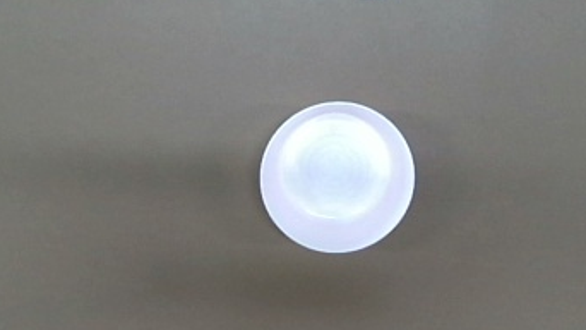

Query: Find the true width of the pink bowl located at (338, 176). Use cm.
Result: 12.7 centimeters.
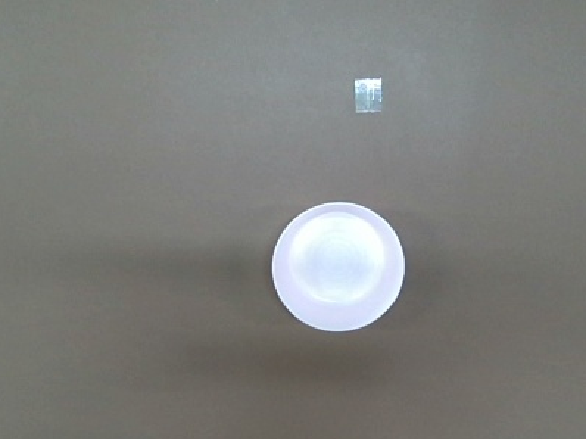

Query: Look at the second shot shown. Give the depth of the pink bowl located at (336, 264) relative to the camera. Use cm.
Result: 55.6 centimeters.
